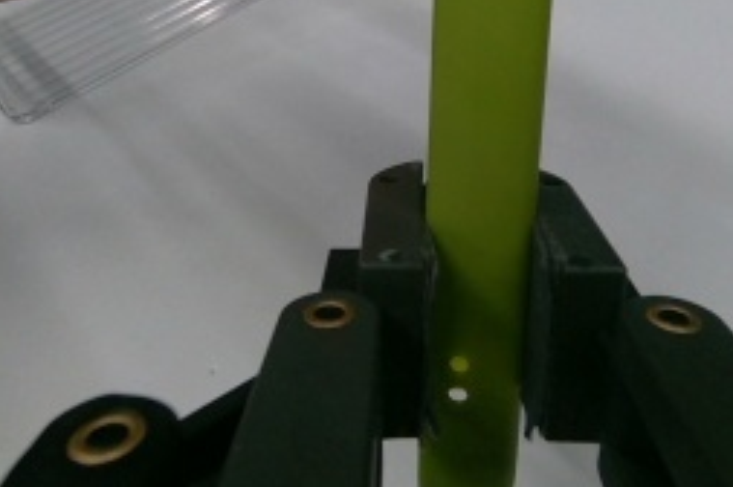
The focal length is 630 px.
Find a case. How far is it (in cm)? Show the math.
Pixel: (488, 39)
Edges: (429, 161), (536, 166)
Size in the image = √((536 − 429)² + (166 − 161)²) = 107 px
True size ≈ 1.4 cm
Depth = focal length × true size ÷ size in the image = 630 × 1.4 ÷ 107 = 8.2 cm
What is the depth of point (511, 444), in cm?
9.1
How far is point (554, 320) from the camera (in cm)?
7.5
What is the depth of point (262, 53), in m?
0.297
